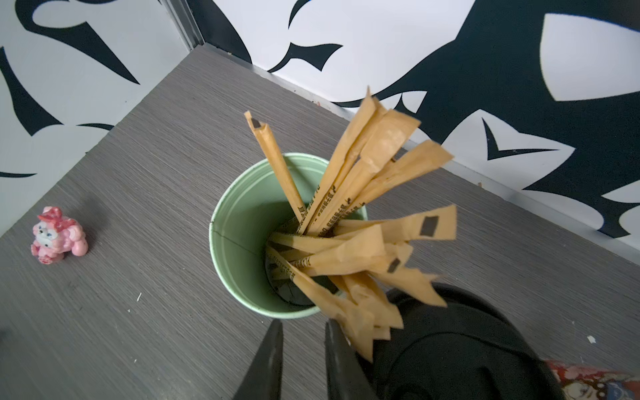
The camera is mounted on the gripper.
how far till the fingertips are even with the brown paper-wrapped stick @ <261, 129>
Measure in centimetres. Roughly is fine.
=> Around 8 cm to go.
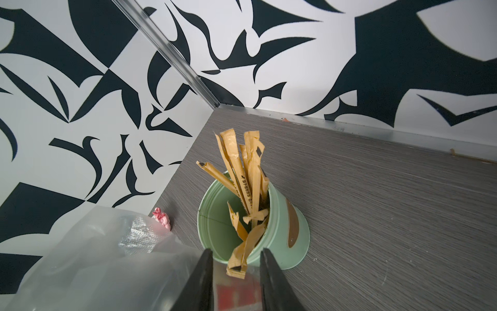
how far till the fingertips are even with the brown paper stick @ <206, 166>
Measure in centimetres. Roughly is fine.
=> Around 12 cm to go.
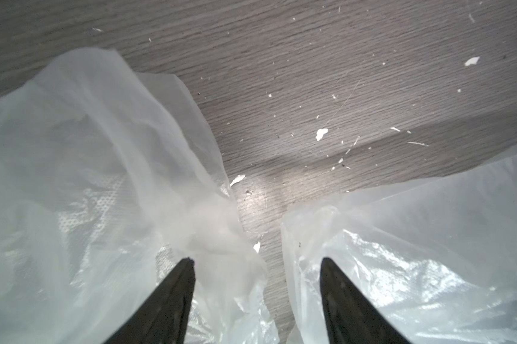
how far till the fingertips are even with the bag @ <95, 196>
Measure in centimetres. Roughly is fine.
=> Around 6 cm to go.
